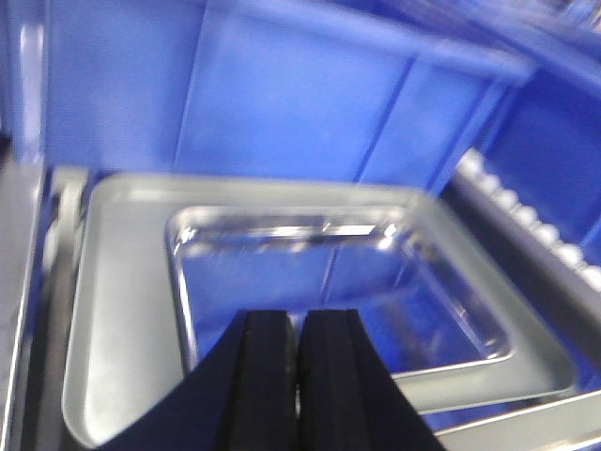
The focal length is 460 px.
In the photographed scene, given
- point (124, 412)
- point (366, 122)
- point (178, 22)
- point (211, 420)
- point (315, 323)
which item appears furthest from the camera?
point (366, 122)

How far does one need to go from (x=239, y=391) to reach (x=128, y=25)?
0.299m

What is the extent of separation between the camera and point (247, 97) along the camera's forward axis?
1.285 feet

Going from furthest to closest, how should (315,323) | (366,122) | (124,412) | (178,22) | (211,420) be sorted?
(366,122)
(178,22)
(124,412)
(315,323)
(211,420)

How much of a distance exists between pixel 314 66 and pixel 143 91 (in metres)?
0.140

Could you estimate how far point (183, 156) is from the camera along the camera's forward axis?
40.2 cm

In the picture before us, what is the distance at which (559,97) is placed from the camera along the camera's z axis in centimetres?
51.7

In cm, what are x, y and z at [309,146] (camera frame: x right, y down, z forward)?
(2.0, -5.6, 44.5)

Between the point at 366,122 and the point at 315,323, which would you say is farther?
the point at 366,122

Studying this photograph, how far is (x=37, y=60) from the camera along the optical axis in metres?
0.316

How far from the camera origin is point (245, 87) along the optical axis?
384 millimetres

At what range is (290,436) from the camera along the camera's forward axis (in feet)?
0.238

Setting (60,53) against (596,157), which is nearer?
(60,53)

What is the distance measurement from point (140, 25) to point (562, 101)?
1.461 feet

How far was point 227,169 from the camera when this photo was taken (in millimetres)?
425

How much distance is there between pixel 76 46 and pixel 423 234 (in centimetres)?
32.5

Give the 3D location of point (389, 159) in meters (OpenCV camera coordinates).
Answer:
(0.105, -0.047, 0.483)

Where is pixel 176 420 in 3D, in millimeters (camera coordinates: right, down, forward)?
(-17, 32, 70)

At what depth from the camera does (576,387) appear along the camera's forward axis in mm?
340

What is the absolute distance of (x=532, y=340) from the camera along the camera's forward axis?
1.210 feet

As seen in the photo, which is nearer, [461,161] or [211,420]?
[211,420]

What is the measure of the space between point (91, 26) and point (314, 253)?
244 millimetres

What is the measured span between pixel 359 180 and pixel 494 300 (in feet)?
0.548
